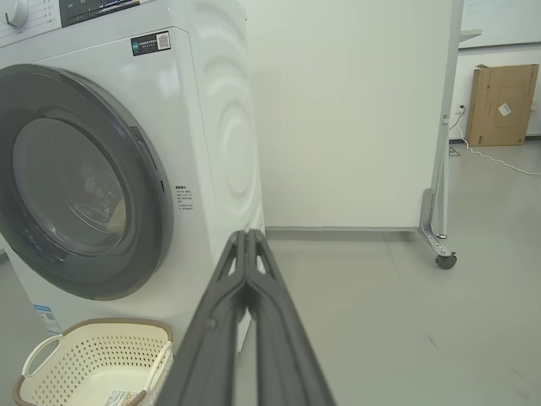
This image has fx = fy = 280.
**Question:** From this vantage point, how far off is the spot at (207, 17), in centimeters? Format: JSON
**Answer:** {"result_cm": 46.6}

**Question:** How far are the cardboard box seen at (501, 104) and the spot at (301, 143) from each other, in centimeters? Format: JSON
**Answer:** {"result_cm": 251.4}

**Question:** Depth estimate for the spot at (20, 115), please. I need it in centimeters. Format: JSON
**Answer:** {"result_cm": 46.6}

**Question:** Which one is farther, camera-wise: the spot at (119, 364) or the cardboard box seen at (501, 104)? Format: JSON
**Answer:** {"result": "cardboard box seen at (501, 104)"}

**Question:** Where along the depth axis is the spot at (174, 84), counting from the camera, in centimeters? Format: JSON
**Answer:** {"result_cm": 40.7}

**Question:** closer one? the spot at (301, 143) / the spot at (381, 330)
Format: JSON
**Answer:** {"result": "spot at (381, 330)"}

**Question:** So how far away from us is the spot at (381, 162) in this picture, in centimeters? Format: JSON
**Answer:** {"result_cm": 104.1}

